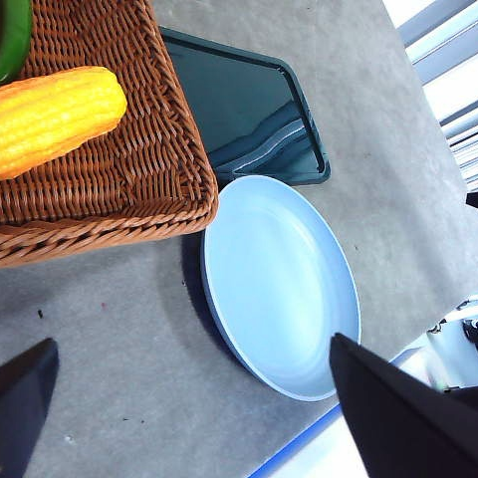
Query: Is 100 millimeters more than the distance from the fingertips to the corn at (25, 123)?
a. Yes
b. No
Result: b
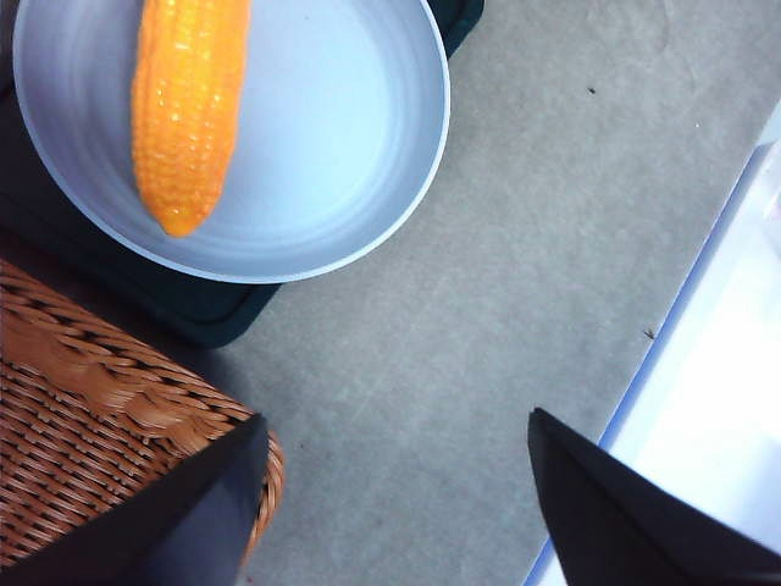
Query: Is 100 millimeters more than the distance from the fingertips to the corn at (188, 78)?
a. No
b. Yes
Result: a
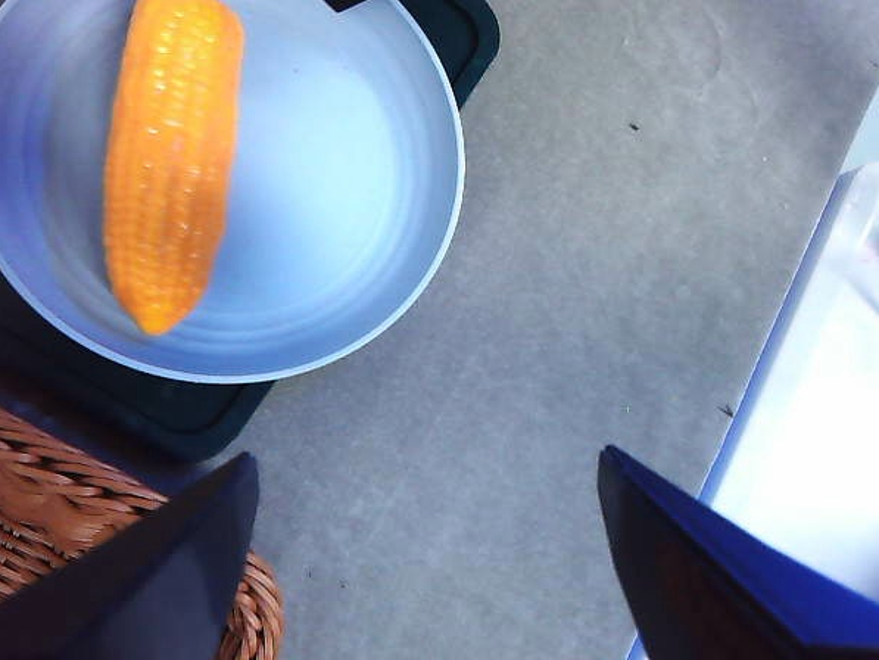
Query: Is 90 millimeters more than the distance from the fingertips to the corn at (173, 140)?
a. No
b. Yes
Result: a
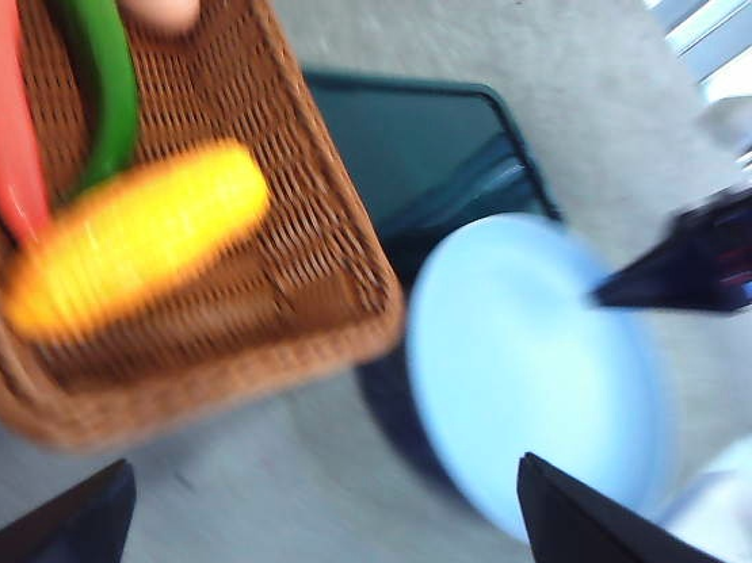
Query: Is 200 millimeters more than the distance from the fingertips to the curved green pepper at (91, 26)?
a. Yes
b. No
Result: b
